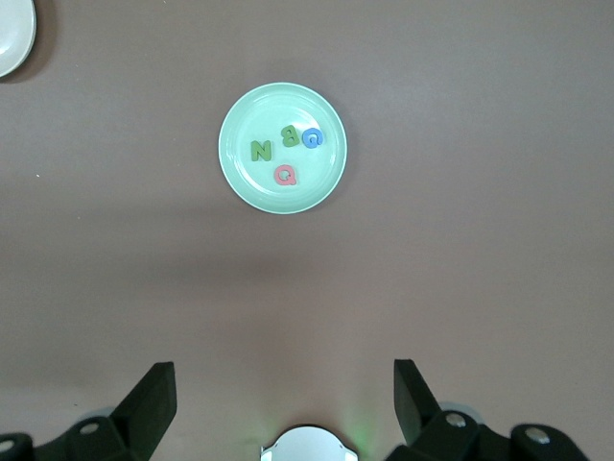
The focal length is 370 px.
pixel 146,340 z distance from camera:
68.5 cm
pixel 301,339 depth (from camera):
67.0 cm
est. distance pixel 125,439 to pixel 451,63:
61.0 cm
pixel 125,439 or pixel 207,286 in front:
pixel 125,439
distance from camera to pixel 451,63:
55.7 cm
